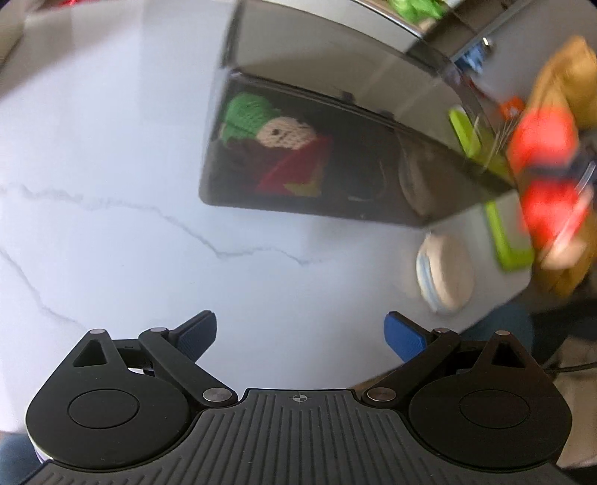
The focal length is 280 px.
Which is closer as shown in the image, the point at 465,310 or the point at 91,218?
the point at 91,218

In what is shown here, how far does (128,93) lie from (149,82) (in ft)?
0.085

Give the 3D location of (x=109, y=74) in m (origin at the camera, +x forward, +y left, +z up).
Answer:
(0.190, 0.194, 0.178)

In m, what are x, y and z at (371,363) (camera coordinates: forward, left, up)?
(0.256, -0.072, -0.114)

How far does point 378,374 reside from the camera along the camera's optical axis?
0.257 m

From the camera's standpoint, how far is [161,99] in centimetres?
21.0

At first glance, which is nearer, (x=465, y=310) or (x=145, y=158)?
(x=145, y=158)

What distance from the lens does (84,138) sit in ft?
0.549

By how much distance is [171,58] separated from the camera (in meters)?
0.227

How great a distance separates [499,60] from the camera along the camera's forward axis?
5.209 feet

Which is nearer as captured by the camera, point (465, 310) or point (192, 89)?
point (192, 89)

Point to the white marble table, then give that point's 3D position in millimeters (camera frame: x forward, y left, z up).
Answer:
(111, 186), at (176, 146, 49)

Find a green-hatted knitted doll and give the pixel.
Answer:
(269, 130)

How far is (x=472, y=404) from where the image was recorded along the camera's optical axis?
4.9cm

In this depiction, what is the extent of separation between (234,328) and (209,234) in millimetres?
79

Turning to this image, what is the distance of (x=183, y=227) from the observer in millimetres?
208

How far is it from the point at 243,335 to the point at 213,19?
1.314 ft

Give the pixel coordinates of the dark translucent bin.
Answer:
(335,149)

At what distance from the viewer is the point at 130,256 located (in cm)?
18.4

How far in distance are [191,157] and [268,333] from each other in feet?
0.529
